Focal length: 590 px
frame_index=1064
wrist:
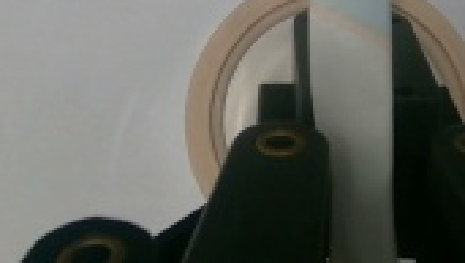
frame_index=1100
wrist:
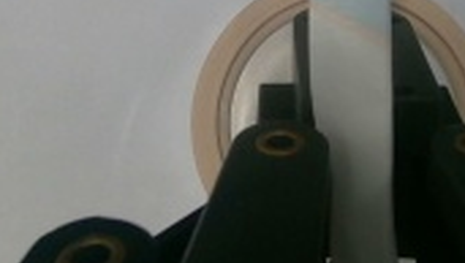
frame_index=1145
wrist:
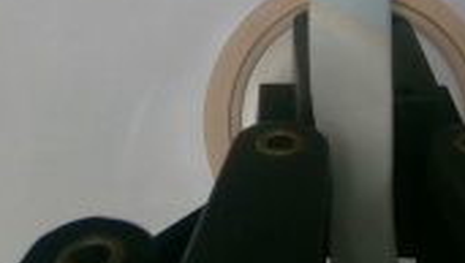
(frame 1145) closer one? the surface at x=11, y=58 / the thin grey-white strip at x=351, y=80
thin grey-white strip at x=351, y=80
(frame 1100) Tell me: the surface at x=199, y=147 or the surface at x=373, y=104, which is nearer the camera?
surface at x=373, y=104
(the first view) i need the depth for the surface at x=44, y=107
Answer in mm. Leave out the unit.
246
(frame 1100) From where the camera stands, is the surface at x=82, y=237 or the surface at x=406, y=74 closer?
surface at x=82, y=237
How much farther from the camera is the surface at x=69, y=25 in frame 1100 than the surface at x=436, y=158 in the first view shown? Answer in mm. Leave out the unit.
170
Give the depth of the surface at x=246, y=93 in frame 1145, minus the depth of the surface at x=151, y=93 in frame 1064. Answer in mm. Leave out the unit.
-91
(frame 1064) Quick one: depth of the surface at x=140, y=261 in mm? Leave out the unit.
65
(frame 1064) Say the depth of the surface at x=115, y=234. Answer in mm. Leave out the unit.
69
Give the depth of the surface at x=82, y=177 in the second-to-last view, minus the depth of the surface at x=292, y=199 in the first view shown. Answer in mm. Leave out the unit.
174
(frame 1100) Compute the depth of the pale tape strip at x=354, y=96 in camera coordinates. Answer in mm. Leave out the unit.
87
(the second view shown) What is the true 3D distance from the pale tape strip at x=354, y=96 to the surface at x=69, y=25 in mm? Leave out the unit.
183
